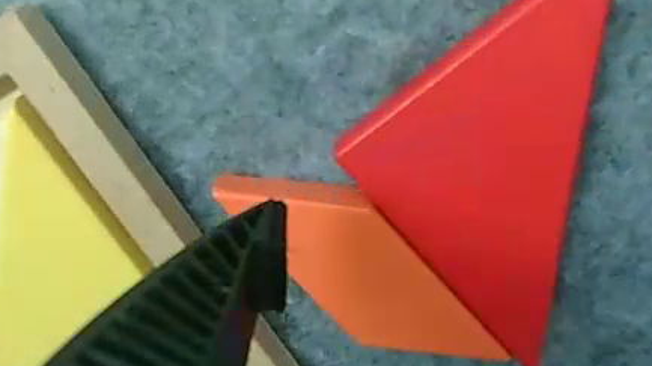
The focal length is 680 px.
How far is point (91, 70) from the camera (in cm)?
14.1
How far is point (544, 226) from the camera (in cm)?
13.5
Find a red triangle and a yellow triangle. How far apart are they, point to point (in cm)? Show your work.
Red triangle: at (466, 157), depth ≈ 13.1 cm
Yellow triangle: at (67, 258), depth ≈ 14.7 cm
Difference in the image plane ≈ 8.6 cm
Depth difference = 14.7 - 13.1 = 1.6 cm
Total distance = √(difference in the image plane² + depth difference²) = √(8.6² + 1.6²) = 8.7 cm
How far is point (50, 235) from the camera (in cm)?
14.5
